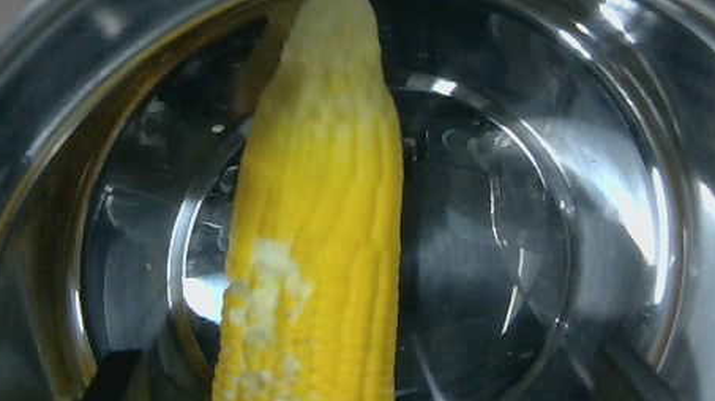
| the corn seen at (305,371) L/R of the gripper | left |
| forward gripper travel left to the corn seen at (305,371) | 3.0 cm |
